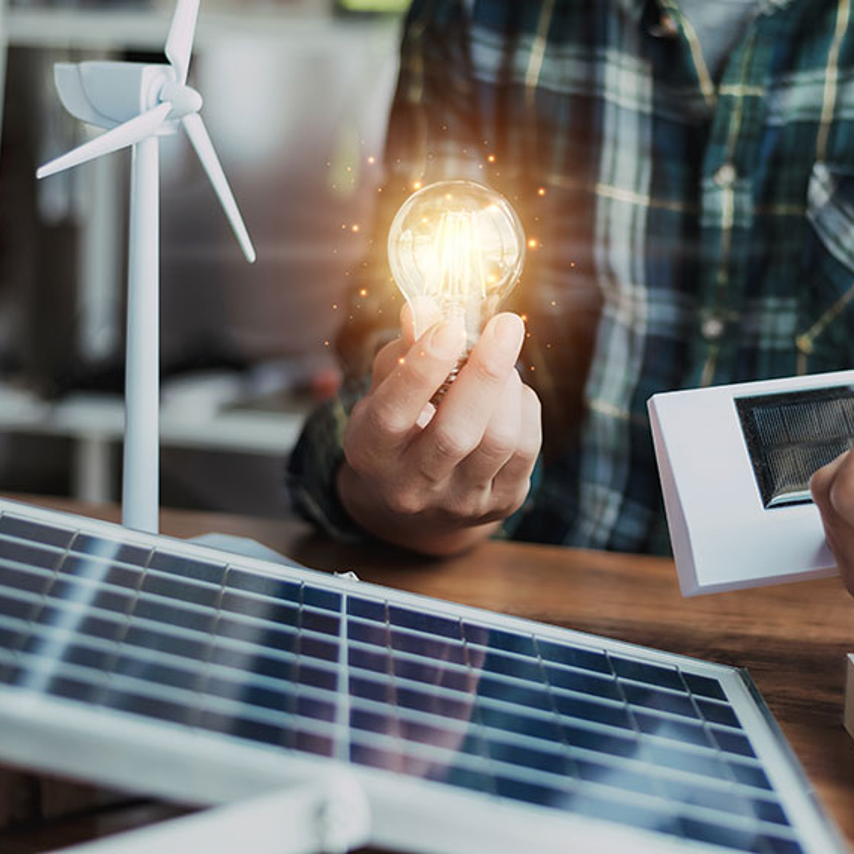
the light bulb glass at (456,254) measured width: 6.6 centimetres
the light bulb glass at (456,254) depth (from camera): 73.6 centimetres
